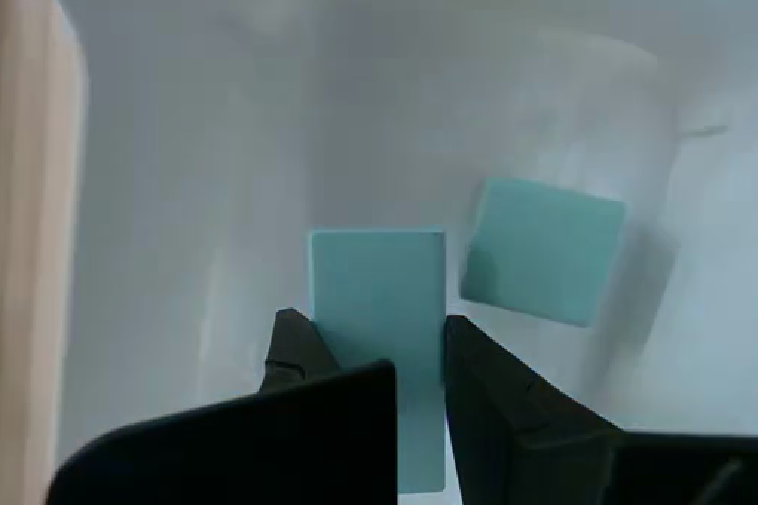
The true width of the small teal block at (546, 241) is 1.5 inches.
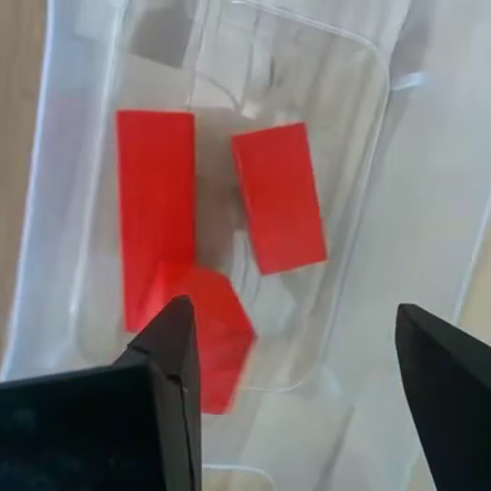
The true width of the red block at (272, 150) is 1.2 inches.
